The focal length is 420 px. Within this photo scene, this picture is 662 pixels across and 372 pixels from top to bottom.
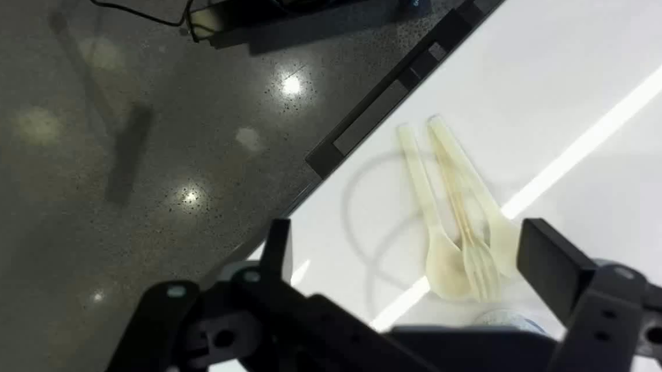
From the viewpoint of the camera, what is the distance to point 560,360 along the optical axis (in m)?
0.077

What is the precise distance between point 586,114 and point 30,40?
1.463 meters

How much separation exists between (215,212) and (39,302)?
0.699 meters

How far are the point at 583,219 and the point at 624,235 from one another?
3.4 centimetres

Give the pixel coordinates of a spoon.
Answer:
[446,263]

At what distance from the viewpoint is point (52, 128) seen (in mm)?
1280

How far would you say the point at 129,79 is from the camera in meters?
1.230

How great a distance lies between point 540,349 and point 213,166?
1227 mm

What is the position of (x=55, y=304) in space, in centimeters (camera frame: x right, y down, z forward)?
(-90.9, 39.2, 139.8)

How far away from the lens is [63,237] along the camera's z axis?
134.8 centimetres

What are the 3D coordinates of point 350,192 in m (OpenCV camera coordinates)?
(0.016, 0.005, 0.346)

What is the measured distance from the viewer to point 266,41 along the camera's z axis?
3.839 feet

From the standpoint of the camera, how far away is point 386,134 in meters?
0.335

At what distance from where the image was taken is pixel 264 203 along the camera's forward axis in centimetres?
125.1

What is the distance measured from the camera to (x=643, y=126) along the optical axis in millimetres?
316

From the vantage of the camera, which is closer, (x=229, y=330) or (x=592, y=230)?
(x=229, y=330)

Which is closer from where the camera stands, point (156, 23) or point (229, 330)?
point (229, 330)

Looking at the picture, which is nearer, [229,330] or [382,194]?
[229,330]

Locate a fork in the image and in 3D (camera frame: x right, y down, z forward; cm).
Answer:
(480, 267), at (11.7, 6.4, 33.5)
